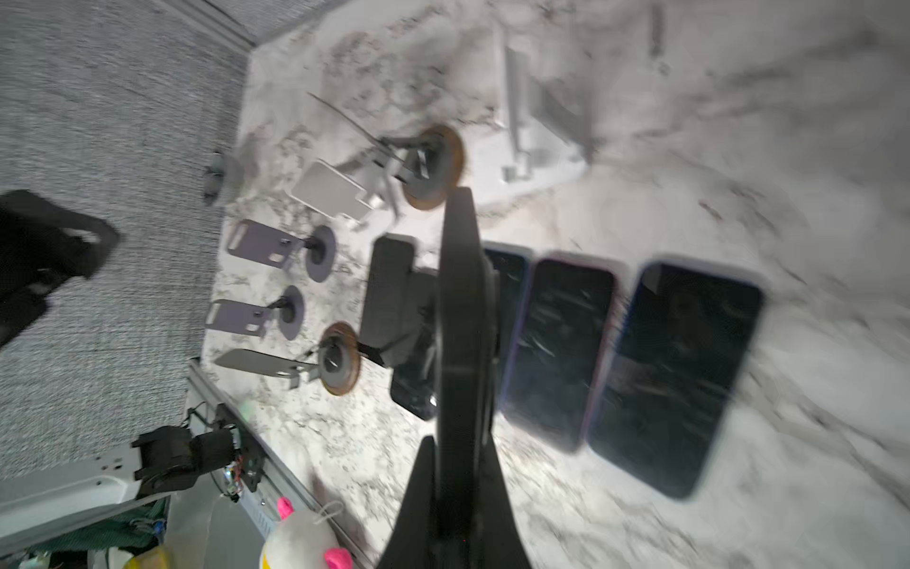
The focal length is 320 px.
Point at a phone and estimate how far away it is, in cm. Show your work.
Pixel: (693, 313)
Edge pixels: (637, 477), (707, 273)
Apparent size = sqrt((707 - 637)**2 + (477 - 273)**2) = 216 px
Real size ~ 14.4 cm
Depth = focal length * real size / apparent size = 320 * 14.4 / 216 = 21.3 cm
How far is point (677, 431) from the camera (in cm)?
21.9
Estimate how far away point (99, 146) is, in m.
0.621
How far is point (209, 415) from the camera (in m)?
0.697
